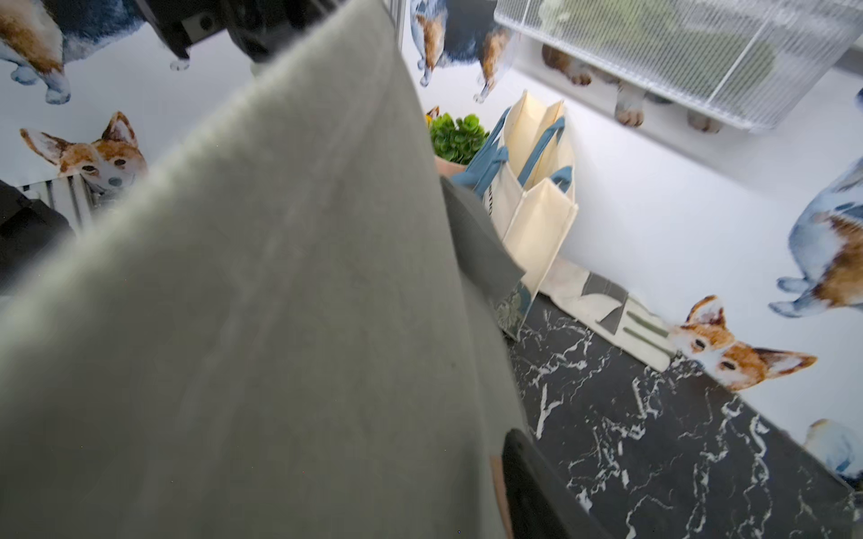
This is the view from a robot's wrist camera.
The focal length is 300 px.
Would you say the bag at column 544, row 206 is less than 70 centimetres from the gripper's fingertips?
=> Yes.
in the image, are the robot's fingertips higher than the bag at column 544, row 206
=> No.
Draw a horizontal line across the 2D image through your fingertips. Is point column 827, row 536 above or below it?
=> Below.
